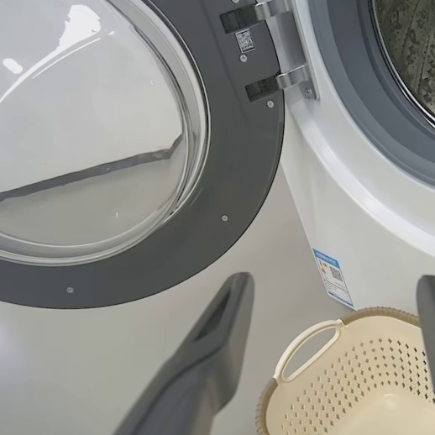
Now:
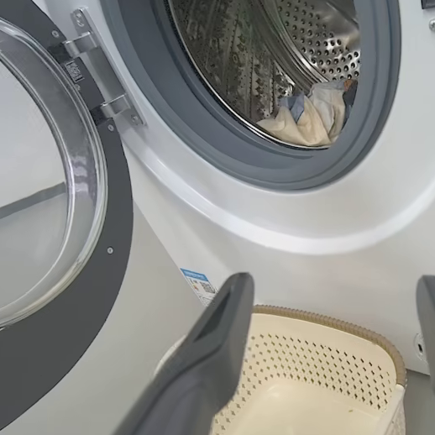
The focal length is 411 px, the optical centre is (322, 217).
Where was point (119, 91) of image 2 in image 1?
[300, 61]
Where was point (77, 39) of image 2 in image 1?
[270, 1]
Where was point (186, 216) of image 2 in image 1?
[336, 198]
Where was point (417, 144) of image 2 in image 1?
out of view
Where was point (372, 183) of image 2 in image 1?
out of view
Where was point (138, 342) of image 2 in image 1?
[256, 307]
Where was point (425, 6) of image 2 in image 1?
out of view
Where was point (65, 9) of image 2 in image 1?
out of view
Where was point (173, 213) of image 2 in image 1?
[322, 193]
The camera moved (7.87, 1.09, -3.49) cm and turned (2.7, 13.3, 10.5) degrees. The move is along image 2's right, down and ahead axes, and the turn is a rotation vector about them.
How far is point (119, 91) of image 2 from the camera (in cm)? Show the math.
Match in image 1: (300, 61)
Lens distortion: small
Corrected for the turn = (300, 61) rotated by (-2.7, -13.3, -10.5) degrees = (175, 92)
Disparity in x = 175 - 119 = 56 px
Pixels from centre = 175 - 322 = -147 px
Depth = (focal length × move right - pixels from centre × move ahead) / disparity = (411 × 7.87 - (-147) × (-3.49)) / 56 = (3234.57 - 513.03) / 56 = 2721.54 / 56 = 48.6 cm
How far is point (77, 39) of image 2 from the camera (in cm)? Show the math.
Match in image 1: (270, 1)
Lens distortion: too large to triangulate
Depth by eye ≈ 44.3 cm
